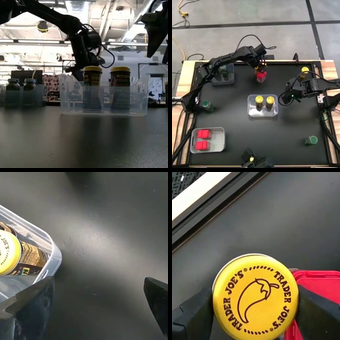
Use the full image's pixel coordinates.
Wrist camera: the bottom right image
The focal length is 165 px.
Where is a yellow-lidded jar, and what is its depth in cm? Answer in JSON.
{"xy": [255, 298], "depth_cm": 8.7}
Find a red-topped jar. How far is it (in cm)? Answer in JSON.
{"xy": [321, 286], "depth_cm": 11.6}
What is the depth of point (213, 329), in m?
0.195
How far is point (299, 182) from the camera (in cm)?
20.2
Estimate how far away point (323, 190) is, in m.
0.203
